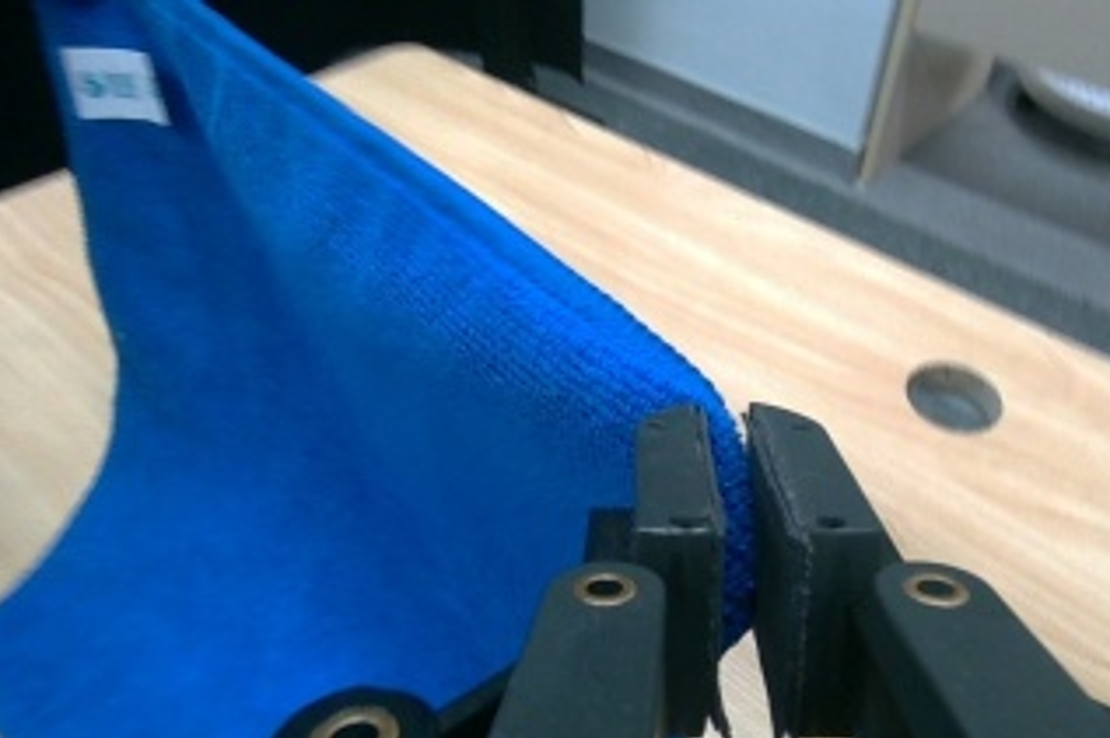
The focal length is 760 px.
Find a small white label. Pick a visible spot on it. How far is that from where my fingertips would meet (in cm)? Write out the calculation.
Where the fingertips would meet: pixel (717, 463), depth ~ 11.2 cm
Small white label: pixel (113, 85), depth ~ 22.0 cm
Forward = object depth - fingertip depth = 22.0 - 11.2 = 10.8 cm
Right of the fingertips ~ -16.7 cm
Down from the fingertips ~ -10.4 cm
Straight-line distance = sqrt(forward**2 + right**2 + down**2) = sqrt(10.8**2 + (-16.7)**2 + (-10.4)**2) = 22.4 cm
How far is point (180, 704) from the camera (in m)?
0.278
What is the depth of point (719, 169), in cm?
161.9
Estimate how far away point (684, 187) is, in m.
0.522
